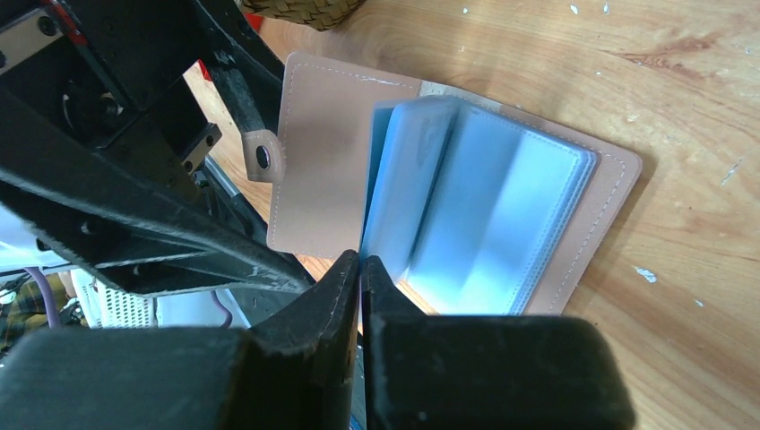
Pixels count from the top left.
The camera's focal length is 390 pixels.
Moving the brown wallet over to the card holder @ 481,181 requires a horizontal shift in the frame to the right.
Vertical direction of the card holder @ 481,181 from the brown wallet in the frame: down
